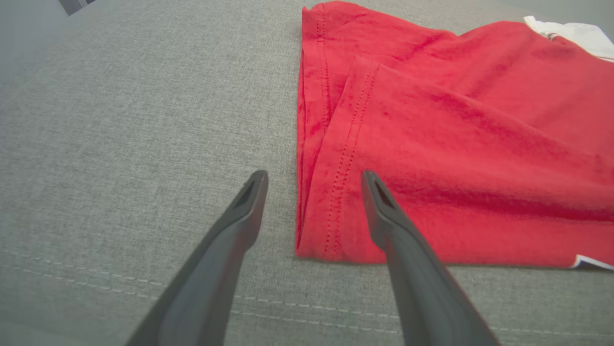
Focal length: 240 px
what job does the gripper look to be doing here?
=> Probably folding or picking up fabric.
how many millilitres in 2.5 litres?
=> 2.5 litres is 2500 millilitres.
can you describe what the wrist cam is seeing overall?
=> A red fabric item with stitched edges lies loosely folded on a grey, fabric-like surface. Two dark gripper fingers reach in from the bottom, and bits of white show at the right side of the red fabric.
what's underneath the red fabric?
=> The red fabric is lying on a grey, textured surface with a stitched line along it.
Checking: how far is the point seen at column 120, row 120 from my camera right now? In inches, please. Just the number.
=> 5.4
